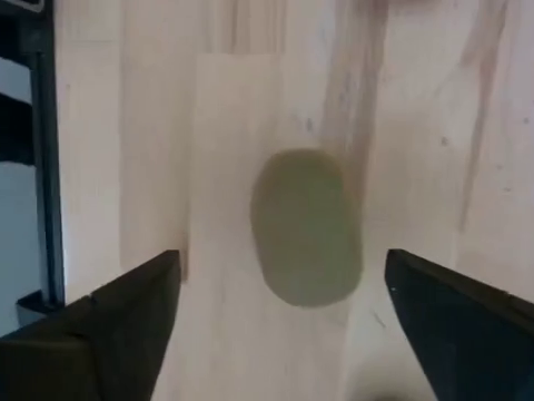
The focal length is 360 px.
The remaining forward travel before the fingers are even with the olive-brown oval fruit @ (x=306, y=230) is 7.8 centimetres.
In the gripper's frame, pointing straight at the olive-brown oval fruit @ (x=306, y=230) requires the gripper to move down.
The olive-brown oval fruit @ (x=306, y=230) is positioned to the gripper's right.
